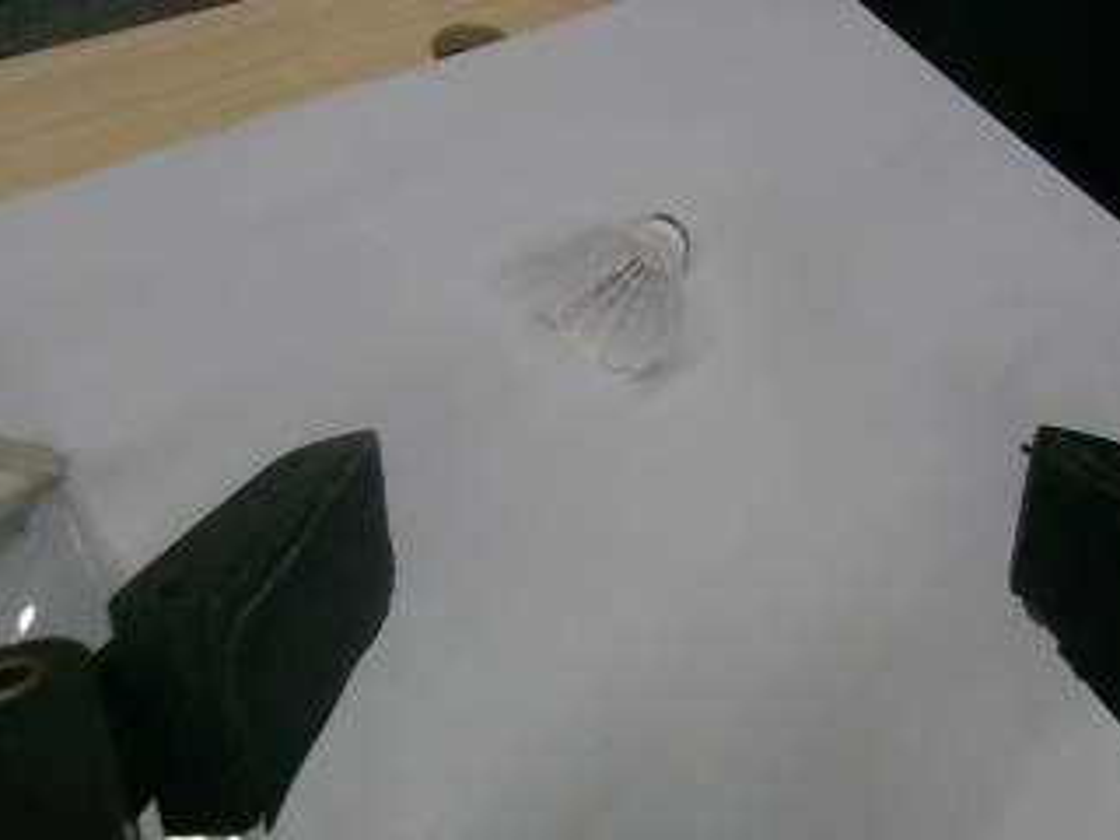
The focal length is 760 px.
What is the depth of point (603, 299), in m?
0.344
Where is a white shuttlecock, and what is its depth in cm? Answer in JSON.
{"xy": [614, 309], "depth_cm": 34.3}
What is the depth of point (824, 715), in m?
0.279
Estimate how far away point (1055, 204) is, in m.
0.449
